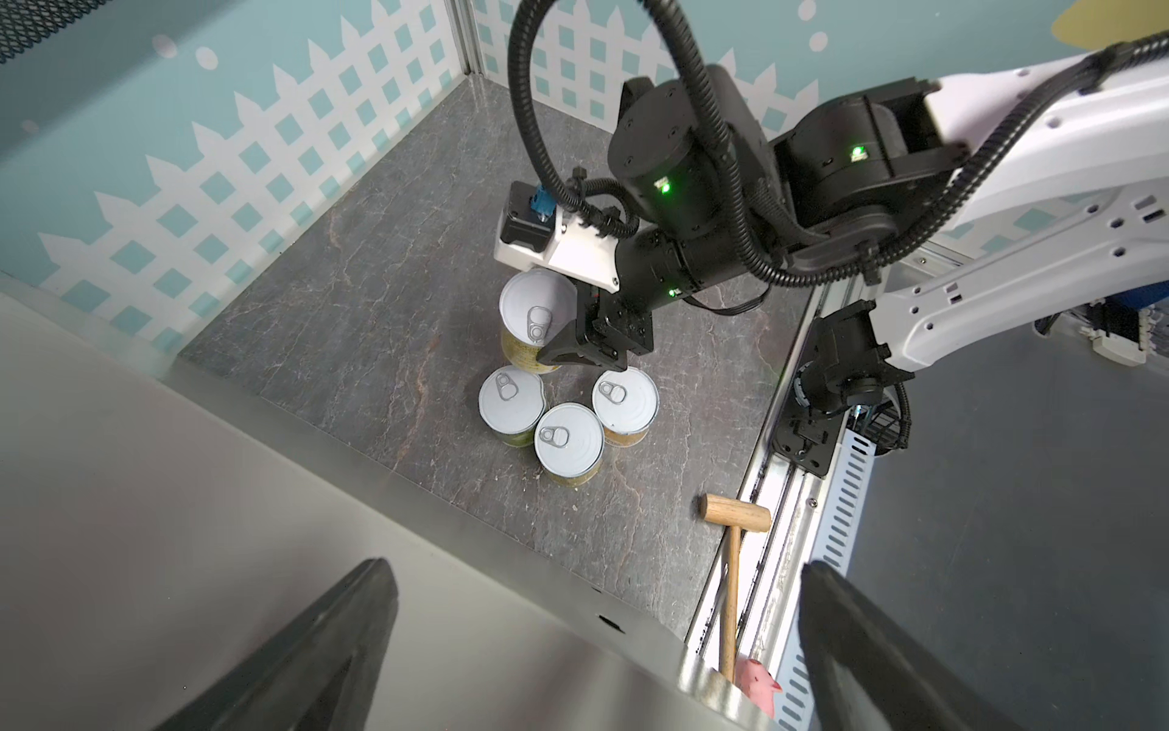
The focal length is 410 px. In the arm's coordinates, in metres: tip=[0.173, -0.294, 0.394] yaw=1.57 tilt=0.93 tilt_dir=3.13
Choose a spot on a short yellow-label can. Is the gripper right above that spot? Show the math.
Short yellow-label can: at (537, 312)
Spot straight below the gripper: (584, 575)
Error right in the picture ≈ -0.042 m
Error up in the picture ≈ 0.199 m
Picture right, in the arm's axes = (cos(yaw), sin(yaw)) = (cos(1.57), sin(1.57)) = (0.001, 1.000)
Picture up, in the arm's axes = (-sin(yaw), cos(yaw)) = (-1.000, 0.001)
Move = error right × picture right + error up × picture up = -0.042 × (0.001, 1.000) + 0.199 × (-1.000, 0.001) = (-0.199, -0.042) m
Goal = tip + move = (0.173, -0.294) + (-0.199, -0.042) = (-0.026, -0.336) m
Distance to move = √((-0.199)² + (-0.042)²) = 0.203 m
Lined up (within 0.02 m)? 0.203 ≥ 0.02, so no
